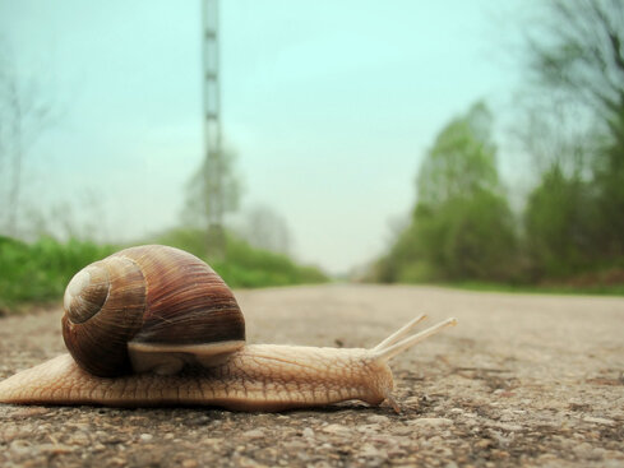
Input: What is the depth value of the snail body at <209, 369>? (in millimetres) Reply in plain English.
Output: The snail body at <209, 369> lies at roughly 140 millimetres from the camera.
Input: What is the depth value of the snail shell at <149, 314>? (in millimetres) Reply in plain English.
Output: The snail shell at <149, 314> lies at roughly 133 millimetres from the camera.
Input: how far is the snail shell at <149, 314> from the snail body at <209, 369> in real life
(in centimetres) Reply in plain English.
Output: A string stretched from the snail body at <209, 369> to the snail shell at <149, 314> would measure 1.9 centimetres.
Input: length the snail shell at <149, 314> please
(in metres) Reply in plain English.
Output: Tip to tip, the snail shell at <149, 314> measures about 0.038 metres.
